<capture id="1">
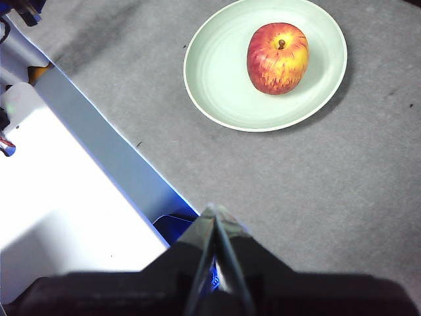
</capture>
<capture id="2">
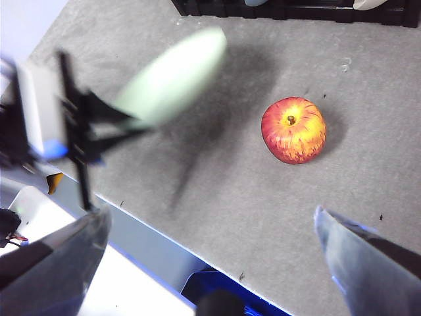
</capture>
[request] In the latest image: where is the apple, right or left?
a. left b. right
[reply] b.
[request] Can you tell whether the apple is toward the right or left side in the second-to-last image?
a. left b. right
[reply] b.
